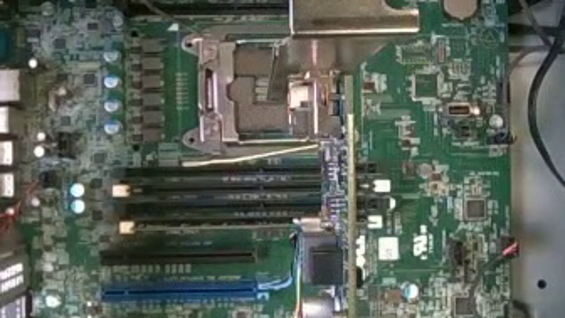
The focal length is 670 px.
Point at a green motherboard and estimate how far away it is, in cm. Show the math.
Position in the image: (190, 248)
Edges: (28, 206), (508, 183)
Size in the image = sqrt((508 - 28)**2 + (206 - 183)**2) = 481 px
Physical size ~ 28.0 cm
Depth = focal length * physical size / size in the image = 670 * 28.0 / 481 = 39.0 cm
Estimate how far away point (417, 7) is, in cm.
39.0
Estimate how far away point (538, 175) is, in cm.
40.5
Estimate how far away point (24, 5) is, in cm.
38.3
